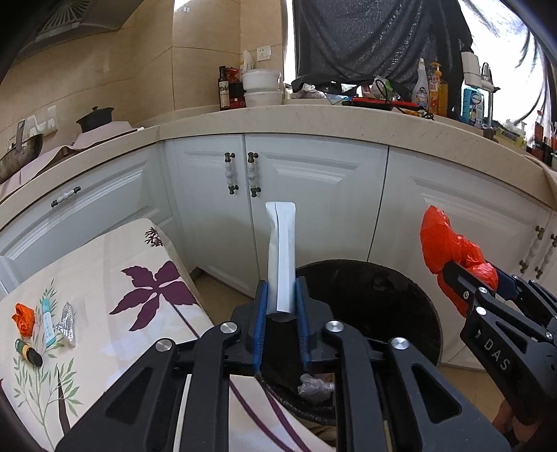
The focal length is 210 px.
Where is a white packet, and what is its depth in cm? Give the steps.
Position in the image: (281, 257)
Edges: (268, 257), (295, 257)
Span in pixels = 295 - 268 = 27 px
Physical span ≈ 1.6 cm
Depth = focal length × physical span / span in pixels = 210 × 1.6 / 27 = 12.4 cm
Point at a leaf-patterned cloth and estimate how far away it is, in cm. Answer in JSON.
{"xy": [104, 264], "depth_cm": 25.0}
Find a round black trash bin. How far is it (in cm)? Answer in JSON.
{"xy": [411, 298], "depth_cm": 28.8}
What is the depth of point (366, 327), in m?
0.37
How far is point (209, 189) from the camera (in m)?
0.65
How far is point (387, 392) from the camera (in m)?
0.05
